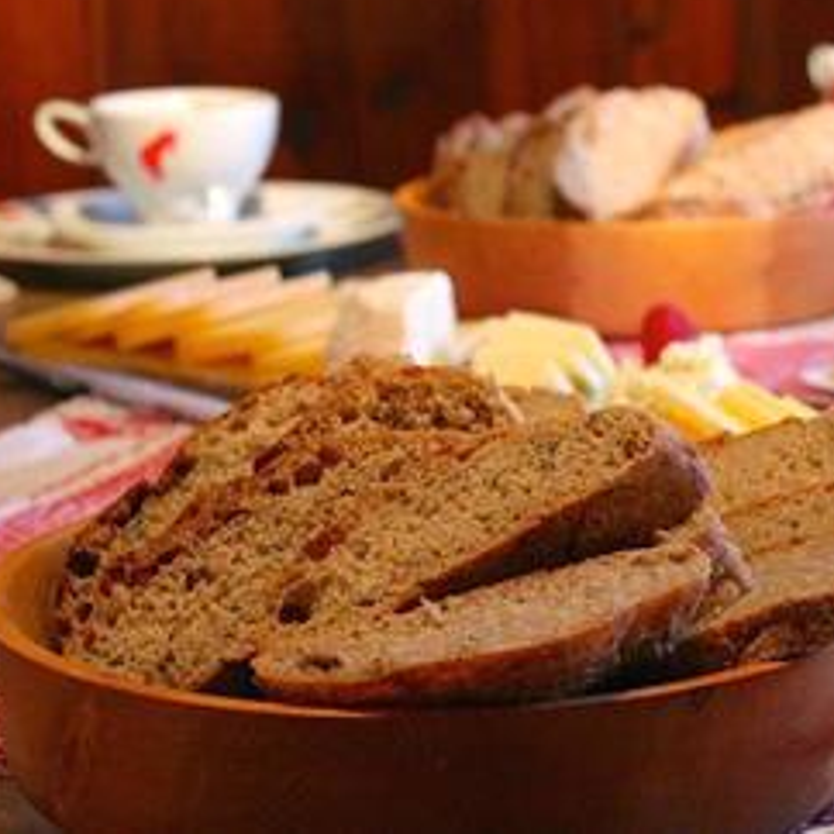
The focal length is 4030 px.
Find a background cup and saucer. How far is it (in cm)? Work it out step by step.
Location: (170, 167)
Edges: (39, 139), (311, 218)
Apparent size = sqrt((311 - 39)^2 + (218 - 139)^2) = 283 px
True size ≈ 12.4 cm
Depth = focal length * true size / apparent size = 4030 * 12.4 / 283 = 176.6 cm
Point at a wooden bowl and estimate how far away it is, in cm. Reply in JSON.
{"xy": [663, 263], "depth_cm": 158.6}
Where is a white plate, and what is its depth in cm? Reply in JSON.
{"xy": [163, 246], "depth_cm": 173.3}
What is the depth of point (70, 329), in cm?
153.2
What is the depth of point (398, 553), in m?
1.067
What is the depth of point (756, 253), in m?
1.595
